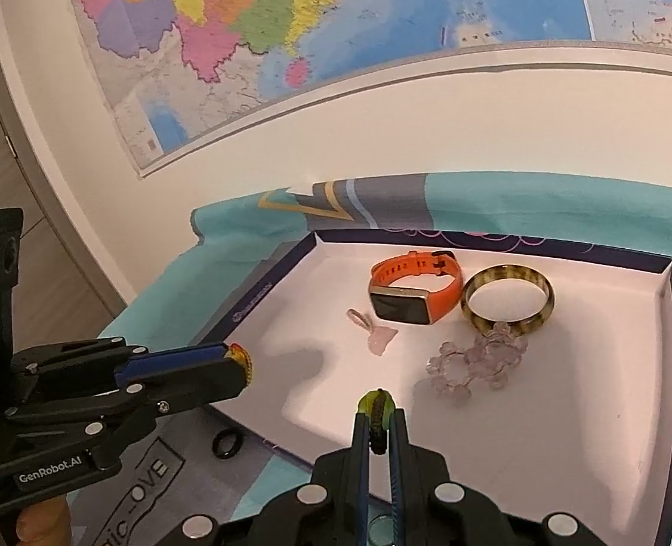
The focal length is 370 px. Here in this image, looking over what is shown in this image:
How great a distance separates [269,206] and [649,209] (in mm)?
420

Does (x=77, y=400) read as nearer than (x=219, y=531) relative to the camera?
No

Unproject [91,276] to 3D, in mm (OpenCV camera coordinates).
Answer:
(-971, -29, 1223)

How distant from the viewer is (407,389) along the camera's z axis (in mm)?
195

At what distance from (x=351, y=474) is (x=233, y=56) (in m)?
0.45

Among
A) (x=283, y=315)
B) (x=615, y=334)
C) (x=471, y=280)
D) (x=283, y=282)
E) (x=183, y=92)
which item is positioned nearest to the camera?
(x=615, y=334)

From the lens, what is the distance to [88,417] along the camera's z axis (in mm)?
105

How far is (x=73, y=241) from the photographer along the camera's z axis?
115.4 centimetres

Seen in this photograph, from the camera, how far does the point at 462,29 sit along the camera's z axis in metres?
0.23

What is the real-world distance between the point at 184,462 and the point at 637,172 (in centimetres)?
40.0

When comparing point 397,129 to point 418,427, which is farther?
point 397,129

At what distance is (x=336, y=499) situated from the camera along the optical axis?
74 millimetres

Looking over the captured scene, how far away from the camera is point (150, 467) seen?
219mm

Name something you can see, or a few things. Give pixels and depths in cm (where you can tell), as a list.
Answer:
- amber bangle (508, 300)
- clear bead bracelet (478, 366)
- orange smartwatch (416, 294): 22.2 cm
- dark cord (377, 407)

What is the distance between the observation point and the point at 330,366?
0.23 meters

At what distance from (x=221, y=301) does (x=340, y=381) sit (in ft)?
0.65

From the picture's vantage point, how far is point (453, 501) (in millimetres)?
66

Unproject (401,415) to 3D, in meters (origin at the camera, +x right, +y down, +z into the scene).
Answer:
(0.021, 0.045, 0.109)
